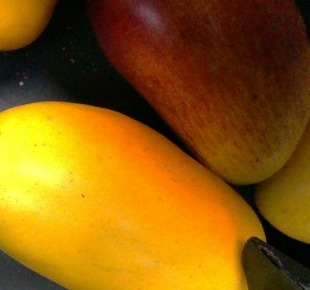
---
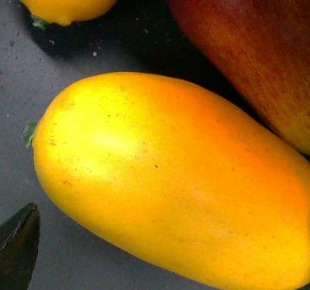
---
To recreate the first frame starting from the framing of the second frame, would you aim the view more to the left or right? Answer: right
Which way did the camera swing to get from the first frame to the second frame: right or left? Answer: left
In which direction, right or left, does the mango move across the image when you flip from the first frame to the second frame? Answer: right
